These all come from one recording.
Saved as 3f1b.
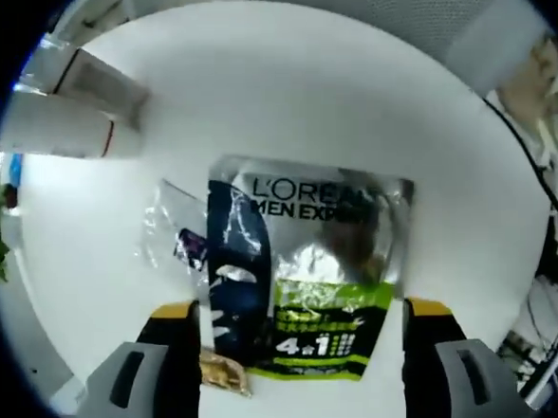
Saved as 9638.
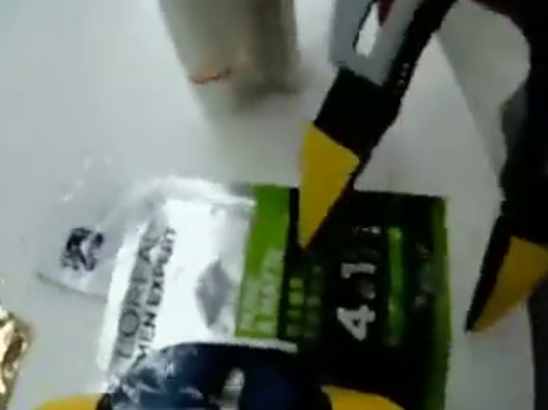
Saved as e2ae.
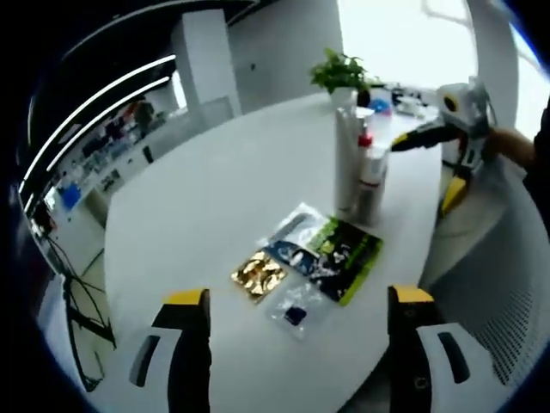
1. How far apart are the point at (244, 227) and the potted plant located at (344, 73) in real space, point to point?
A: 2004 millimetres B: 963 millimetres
B
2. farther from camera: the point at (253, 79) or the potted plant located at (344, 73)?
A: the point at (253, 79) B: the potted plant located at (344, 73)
A
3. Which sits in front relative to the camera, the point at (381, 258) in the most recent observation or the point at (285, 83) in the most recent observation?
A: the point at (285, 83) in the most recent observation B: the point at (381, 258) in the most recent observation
B
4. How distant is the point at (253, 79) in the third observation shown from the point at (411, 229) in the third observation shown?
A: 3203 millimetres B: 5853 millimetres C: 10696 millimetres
A
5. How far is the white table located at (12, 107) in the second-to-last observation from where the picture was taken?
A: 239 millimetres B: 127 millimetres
A
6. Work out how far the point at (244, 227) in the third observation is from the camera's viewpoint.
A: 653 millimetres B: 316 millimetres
B
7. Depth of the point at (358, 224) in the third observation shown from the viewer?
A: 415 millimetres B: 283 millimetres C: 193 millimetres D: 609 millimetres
B
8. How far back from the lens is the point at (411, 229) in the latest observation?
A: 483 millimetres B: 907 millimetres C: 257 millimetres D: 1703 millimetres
C
